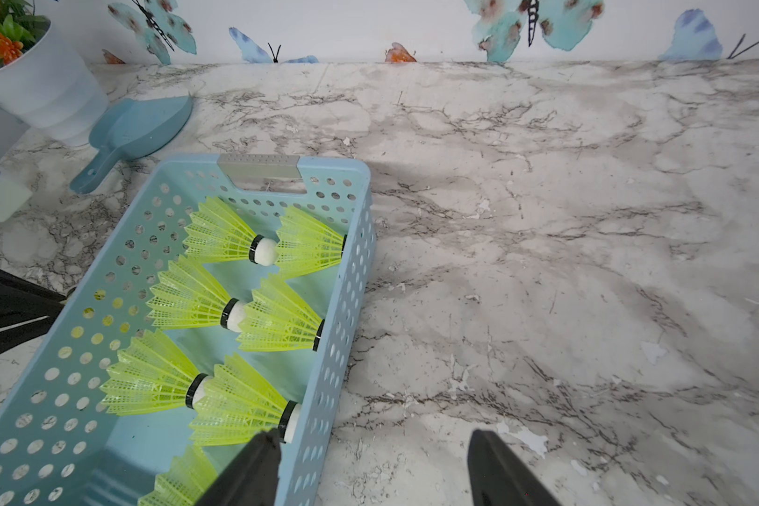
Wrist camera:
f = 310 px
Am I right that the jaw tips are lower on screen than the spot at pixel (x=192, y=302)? Yes.
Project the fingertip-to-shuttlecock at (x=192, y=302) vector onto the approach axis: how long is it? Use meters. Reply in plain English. 0.160 meters forward.
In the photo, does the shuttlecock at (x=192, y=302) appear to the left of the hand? Yes.
